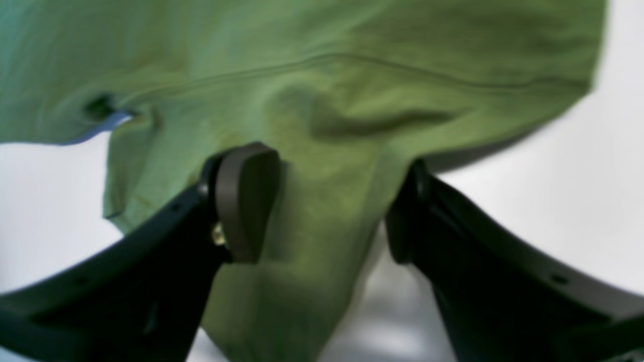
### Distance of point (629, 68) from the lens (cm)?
That's 10.0 centimetres.

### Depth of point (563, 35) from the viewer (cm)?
It's 9.5 centimetres away.

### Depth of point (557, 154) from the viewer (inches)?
Close to 4.3 inches.

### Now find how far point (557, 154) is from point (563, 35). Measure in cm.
~4.4 centimetres

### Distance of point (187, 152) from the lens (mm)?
About 143 millimetres.

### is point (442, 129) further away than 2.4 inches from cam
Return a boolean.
true

